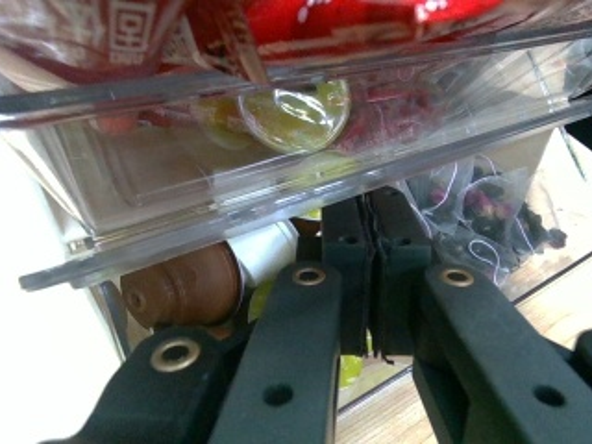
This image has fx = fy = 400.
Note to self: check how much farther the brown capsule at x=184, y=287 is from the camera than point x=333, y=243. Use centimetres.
8.3 centimetres
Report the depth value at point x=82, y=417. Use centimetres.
21.1 centimetres
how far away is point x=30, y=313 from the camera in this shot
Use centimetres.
24.2 centimetres
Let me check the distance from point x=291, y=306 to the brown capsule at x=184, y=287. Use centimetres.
10.8 centimetres
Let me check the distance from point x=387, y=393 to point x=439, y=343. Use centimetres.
18.3 centimetres
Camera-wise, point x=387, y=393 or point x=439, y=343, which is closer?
point x=439, y=343
